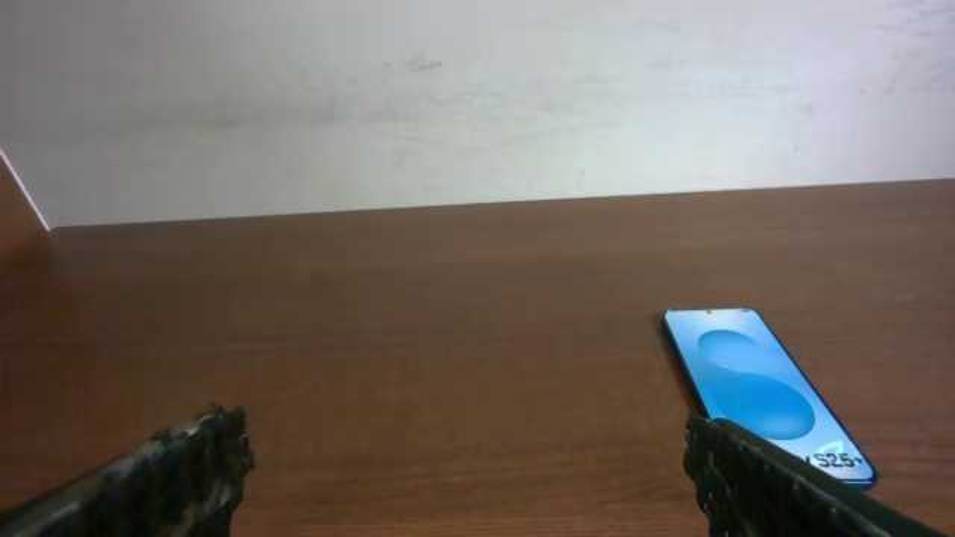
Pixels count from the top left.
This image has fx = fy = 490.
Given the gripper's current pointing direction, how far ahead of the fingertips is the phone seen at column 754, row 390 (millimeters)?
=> 180 millimeters from the fingertips.
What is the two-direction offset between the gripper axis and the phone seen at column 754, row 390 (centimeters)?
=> Move 18.2 centimeters right and 13.9 centimeters down.
